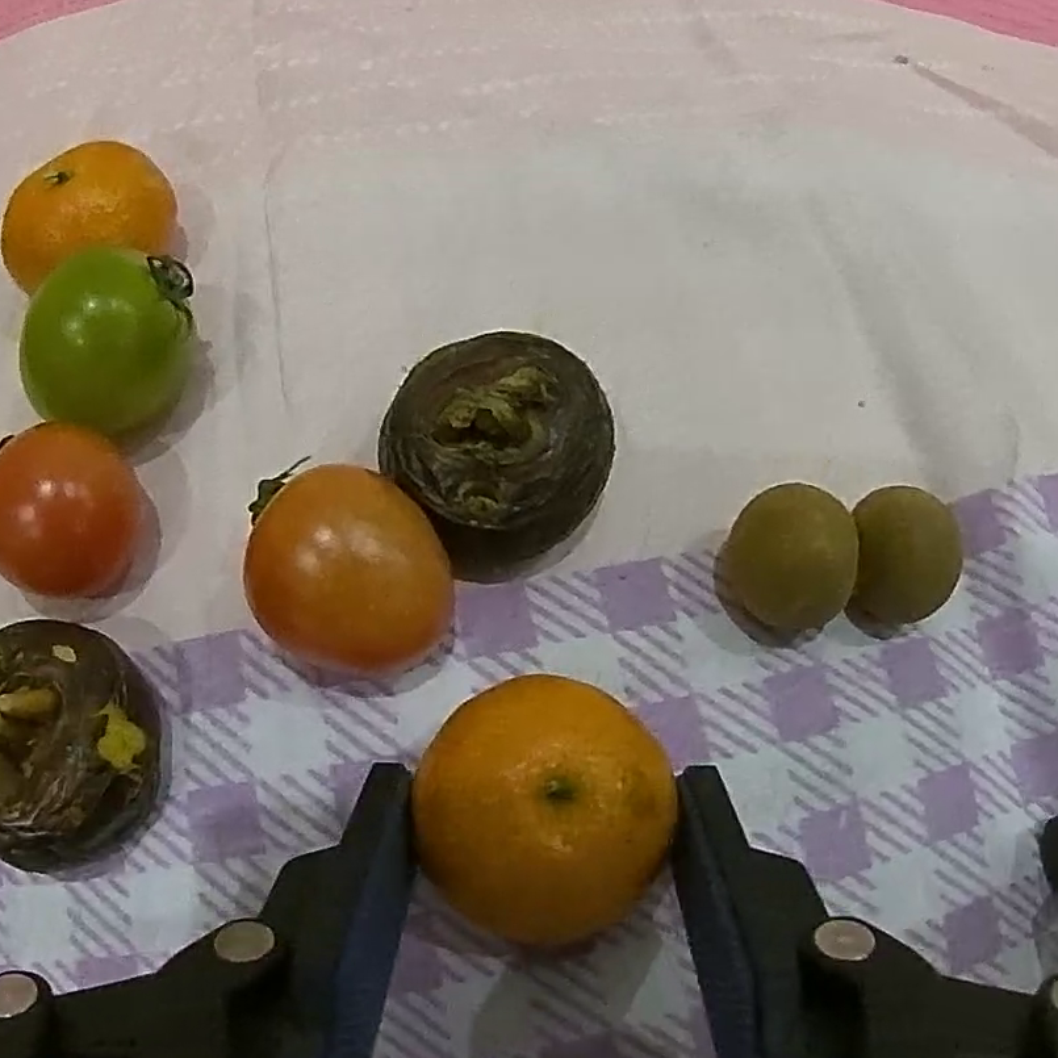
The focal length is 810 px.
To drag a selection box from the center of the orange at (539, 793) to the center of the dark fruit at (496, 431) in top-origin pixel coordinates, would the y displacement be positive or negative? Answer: Negative.
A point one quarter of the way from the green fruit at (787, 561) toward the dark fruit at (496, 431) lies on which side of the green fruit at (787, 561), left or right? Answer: Left.
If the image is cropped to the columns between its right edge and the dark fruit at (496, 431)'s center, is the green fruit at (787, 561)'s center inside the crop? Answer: Yes.
